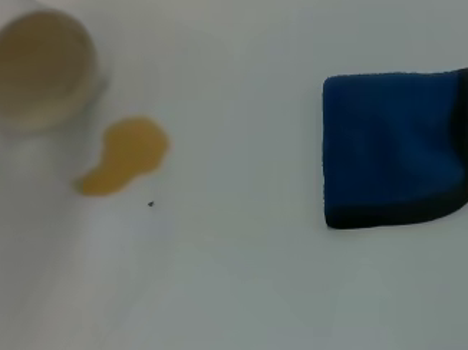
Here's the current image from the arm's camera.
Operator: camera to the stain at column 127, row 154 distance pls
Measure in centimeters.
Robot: I'd say 62.0 centimeters.
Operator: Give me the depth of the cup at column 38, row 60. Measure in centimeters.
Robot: It's about 63.2 centimeters away.
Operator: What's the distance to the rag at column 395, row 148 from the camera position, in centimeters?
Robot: The rag at column 395, row 148 sits about 59.6 centimeters away.
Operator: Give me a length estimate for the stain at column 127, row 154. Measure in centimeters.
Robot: 6.8 centimeters or so.
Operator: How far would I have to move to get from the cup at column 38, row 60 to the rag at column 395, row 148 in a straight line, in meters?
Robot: That's roughly 0.266 meters.
